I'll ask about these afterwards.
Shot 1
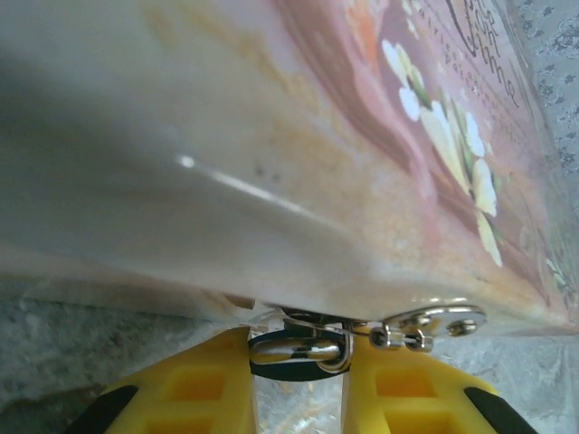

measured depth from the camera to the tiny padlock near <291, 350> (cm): 7
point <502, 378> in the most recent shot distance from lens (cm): 28
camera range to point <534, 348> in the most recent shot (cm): 36
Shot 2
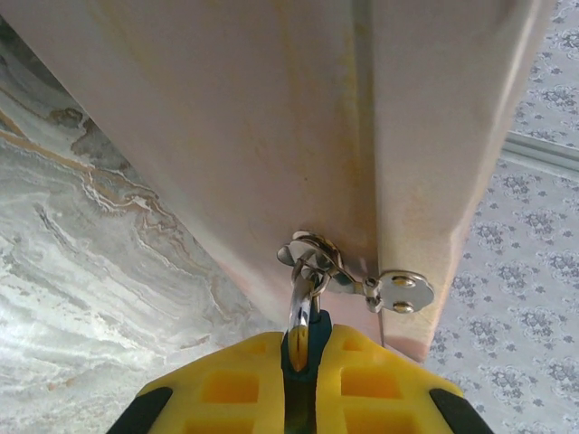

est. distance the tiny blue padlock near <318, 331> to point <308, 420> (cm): 2
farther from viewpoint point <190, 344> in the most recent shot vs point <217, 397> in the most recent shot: point <190, 344> in the most recent shot
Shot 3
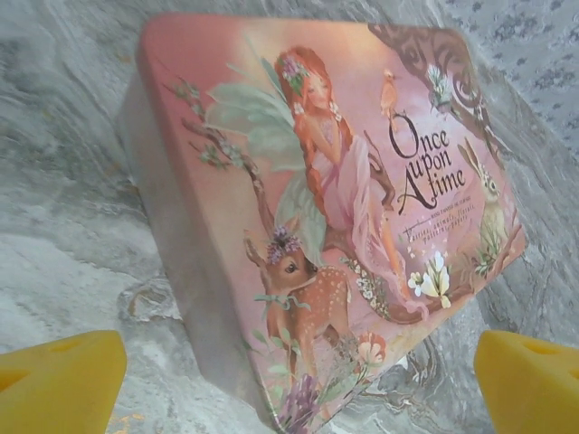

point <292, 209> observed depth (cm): 15
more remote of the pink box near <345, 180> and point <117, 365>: pink box near <345, 180>
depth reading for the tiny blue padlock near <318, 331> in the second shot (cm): 8
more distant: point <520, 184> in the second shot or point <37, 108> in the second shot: point <520, 184> in the second shot
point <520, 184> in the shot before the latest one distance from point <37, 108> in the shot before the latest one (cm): 79
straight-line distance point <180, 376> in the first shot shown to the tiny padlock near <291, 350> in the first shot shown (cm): 2
